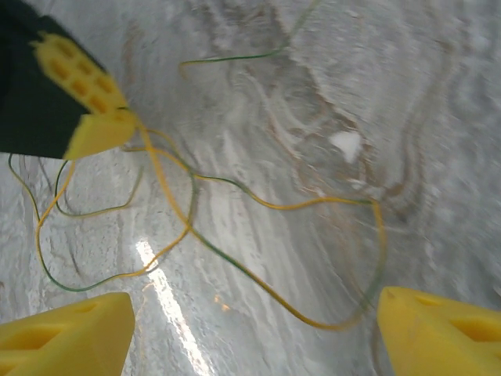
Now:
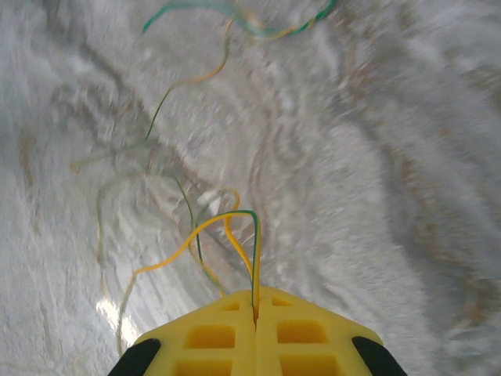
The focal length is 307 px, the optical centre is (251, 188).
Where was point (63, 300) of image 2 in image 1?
[144, 217]
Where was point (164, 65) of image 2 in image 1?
out of view
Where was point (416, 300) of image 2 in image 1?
out of view
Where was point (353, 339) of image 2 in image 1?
on the gripper
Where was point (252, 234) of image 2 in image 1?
[396, 197]
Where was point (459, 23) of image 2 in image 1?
out of view
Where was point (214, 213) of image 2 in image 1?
[348, 160]
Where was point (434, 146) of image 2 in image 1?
out of view
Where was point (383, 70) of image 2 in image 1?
out of view
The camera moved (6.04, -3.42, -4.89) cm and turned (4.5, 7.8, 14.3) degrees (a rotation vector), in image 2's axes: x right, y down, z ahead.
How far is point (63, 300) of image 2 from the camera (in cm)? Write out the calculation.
Match in image 1: (144, 217)
Lens distortion: small
With the camera's turn undone = (144, 217) rotated by (-4.5, -7.8, -14.3) degrees = (108, 277)
Disparity in x = 108 - 63 = 45 px
Pixels from centre = 108 - 251 = -143 px
Depth = (focal length · move right - pixels from centre · move ahead) / disparity = (307 · 6.04 - (-143) · (-4.89)) / 45 = (1854.28 - 699.27) / 45 = 1155.01 / 45 = 25.7 cm
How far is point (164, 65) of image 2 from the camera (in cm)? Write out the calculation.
Match in image 1: out of view, so can't triangulate
Depth ≈ 30.6 cm
